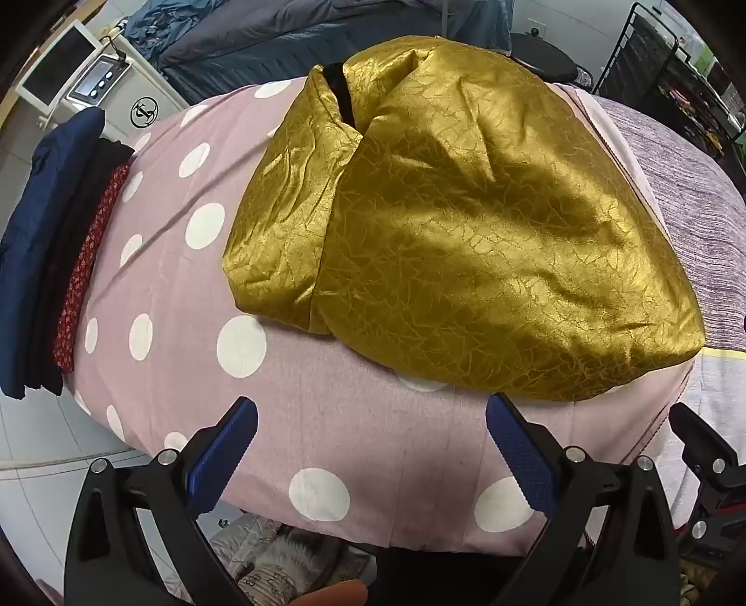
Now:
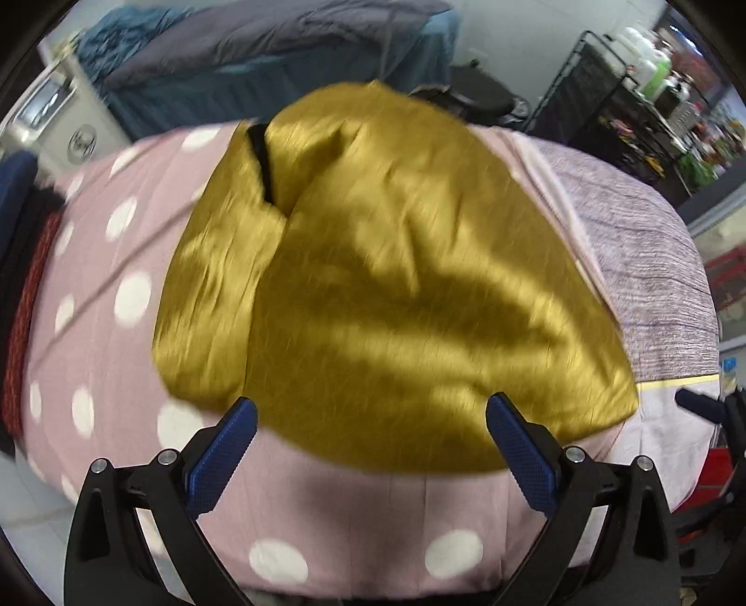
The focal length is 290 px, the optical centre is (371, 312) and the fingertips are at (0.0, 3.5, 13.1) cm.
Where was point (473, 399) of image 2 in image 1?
[546, 293]
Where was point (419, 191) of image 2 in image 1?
[488, 96]
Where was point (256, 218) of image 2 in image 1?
[336, 131]
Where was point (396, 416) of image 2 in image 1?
[470, 305]
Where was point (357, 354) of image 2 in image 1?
[433, 242]
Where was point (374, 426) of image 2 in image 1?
[448, 316]
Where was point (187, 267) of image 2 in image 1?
[265, 182]
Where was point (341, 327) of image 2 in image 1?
[418, 215]
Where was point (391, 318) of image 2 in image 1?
[467, 204]
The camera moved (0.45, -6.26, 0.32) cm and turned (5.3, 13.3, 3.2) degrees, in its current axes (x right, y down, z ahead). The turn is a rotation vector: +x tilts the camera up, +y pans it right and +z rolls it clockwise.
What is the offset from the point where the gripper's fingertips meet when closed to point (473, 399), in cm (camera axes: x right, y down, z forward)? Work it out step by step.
In image 1: (546, 293)
Lens distortion: too large to triangulate
Depth by eye ≈ 19.0 cm
Right of the camera ≈ 7.2 cm
Down from the camera ≈ 6.2 cm
Offset = (right, down, depth) − fingertips = (7.2, 6.2, 19.0) − (0.0, 3.5, 13.1) = (7.2, 2.7, 5.9) cm
If I closed now, would that point be between the fingertips? no
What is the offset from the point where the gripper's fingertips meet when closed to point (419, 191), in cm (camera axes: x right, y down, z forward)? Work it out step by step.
In image 1: (488, 96)
Lens distortion: too large to triangulate
Depth by eye ≈ 17.9 cm
Right of the camera ≈ 3.2 cm
Down from the camera ≈ -8.0 cm
Offset = (right, down, depth) − fingertips = (3.2, -8.0, 17.9) − (0.0, 3.5, 13.1) = (3.2, -11.5, 4.8) cm
If I closed now, would that point be between the fingertips? no
